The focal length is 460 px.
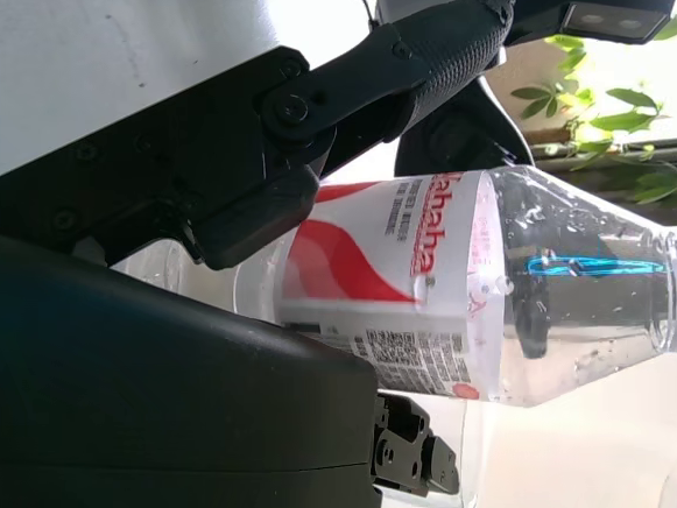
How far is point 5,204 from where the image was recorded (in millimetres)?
63

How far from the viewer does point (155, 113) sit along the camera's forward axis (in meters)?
0.071

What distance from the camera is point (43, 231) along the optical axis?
64mm

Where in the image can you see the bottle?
[453,281]

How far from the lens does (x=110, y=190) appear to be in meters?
0.067

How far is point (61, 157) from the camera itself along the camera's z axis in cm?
6.6
